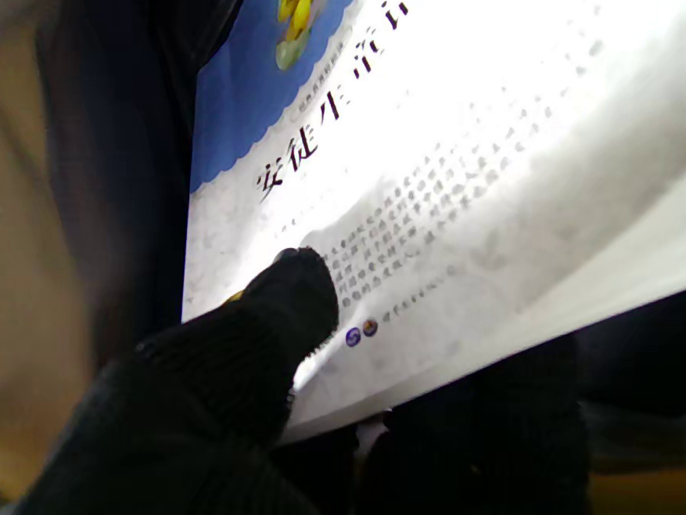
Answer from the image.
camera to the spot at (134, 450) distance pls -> 5.3 cm from the camera.
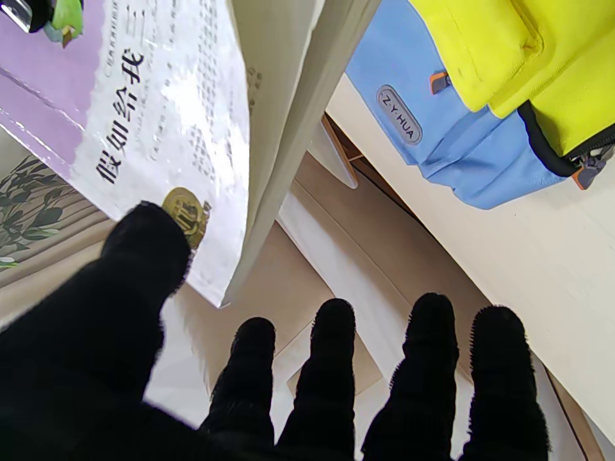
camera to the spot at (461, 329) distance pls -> 48.0 cm from the camera.
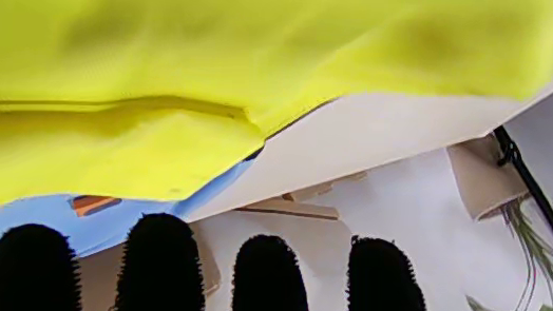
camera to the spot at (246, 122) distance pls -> 25.2 cm from the camera.
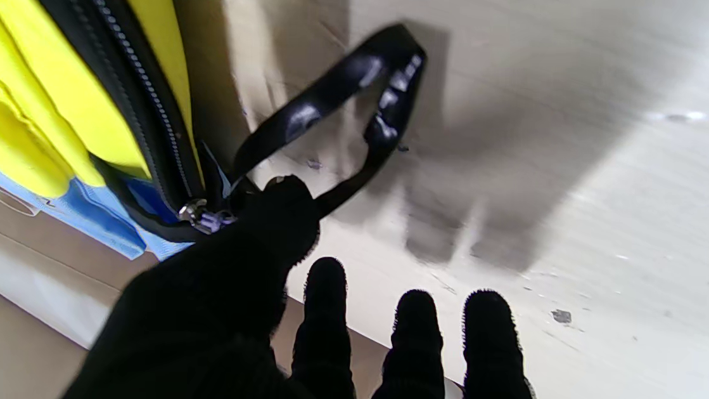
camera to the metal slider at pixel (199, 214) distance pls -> 12.0 cm from the camera.
